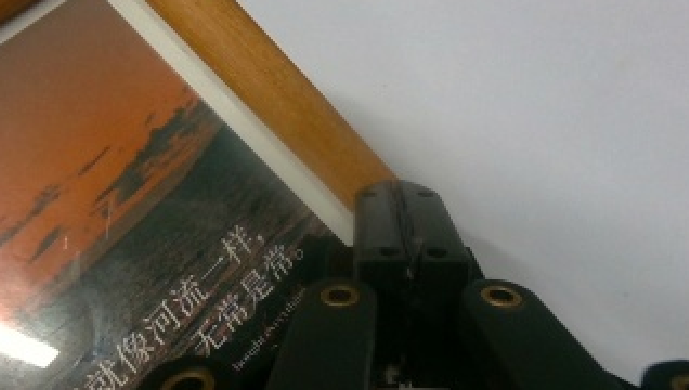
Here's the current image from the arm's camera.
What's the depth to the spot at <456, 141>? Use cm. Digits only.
15.6

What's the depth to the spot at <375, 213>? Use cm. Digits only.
9.2

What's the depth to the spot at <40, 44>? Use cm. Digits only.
9.8

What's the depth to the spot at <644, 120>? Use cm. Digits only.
15.3

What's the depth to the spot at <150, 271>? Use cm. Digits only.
9.4

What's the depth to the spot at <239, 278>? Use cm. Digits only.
9.7

